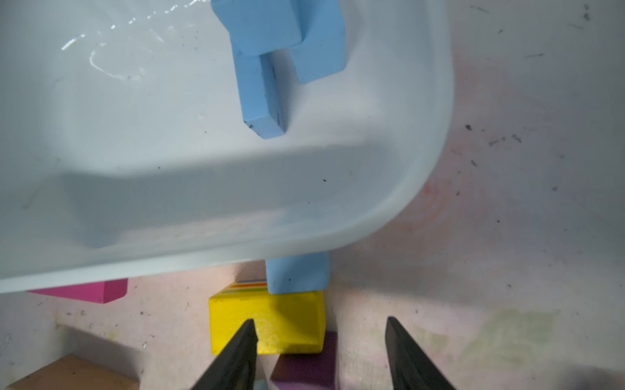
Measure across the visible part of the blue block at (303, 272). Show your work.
Real size: about 3.2 cm
Endpoints: (266, 277), (330, 270)
Apparent size = sqrt((330 - 266)^2 + (277 - 270)^2) = 64 px
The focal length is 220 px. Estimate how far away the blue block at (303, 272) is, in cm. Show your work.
Depth = focal length * real size / apparent size = 220 * 3.2 / 64 = 11.0 cm
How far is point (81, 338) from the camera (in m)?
0.15
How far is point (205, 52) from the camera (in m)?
0.14
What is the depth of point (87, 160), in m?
0.15
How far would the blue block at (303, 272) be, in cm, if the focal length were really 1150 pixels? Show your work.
Depth = focal length * real size / apparent size = 1150 * 3.2 / 64 = 57.5 cm
